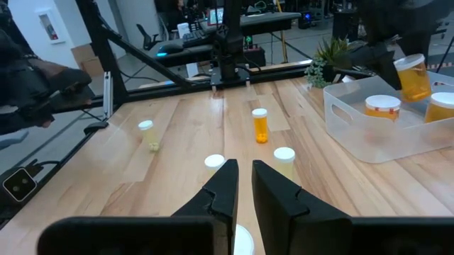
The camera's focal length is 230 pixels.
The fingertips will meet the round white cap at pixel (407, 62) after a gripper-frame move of 27 cm right, 3 cm up and 27 cm forward.
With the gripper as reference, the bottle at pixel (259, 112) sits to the right.
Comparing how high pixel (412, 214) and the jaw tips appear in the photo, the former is lower.
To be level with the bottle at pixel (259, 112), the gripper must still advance 29 cm.
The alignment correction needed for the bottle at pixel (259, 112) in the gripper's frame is 5 cm right and 6 cm down.
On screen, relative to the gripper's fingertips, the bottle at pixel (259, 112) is higher.
